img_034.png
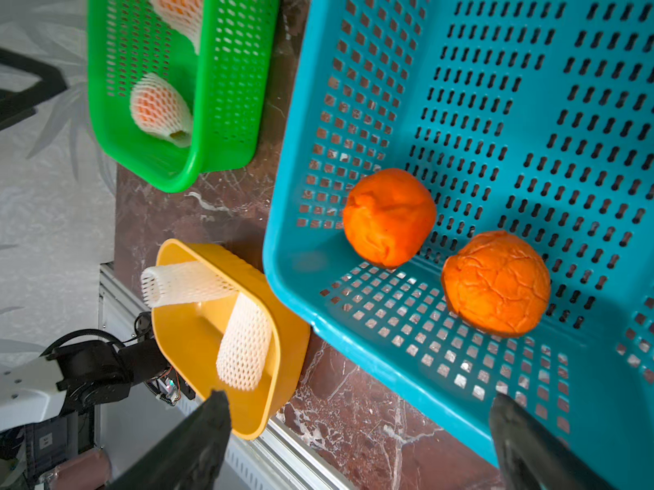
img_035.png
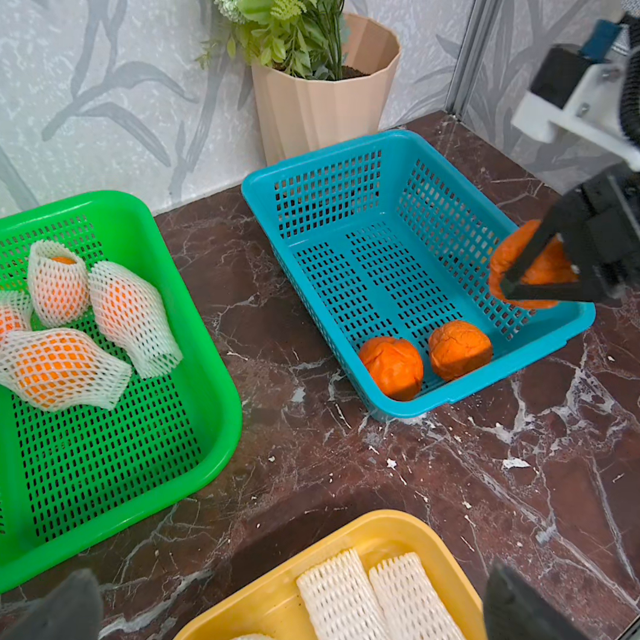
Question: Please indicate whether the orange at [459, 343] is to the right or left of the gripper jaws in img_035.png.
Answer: right

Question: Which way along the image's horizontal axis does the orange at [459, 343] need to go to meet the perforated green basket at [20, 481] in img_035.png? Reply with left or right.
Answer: left

